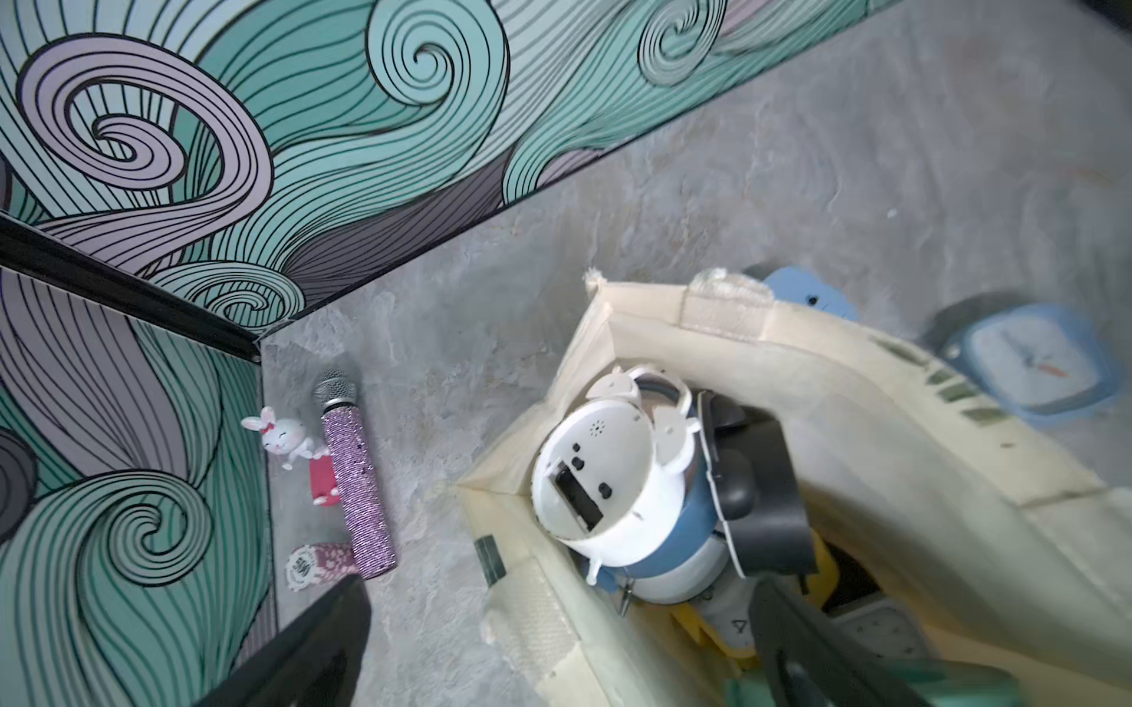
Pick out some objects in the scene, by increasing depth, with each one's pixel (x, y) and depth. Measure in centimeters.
- beige fabric bag: [964, 512], 16.6 cm
- white alarm clock: [608, 483], 22.4 cm
- pink patterned roll: [311, 565], 40.3 cm
- purple glitter microphone: [374, 555], 41.9 cm
- white bunny figurine: [289, 437], 45.3 cm

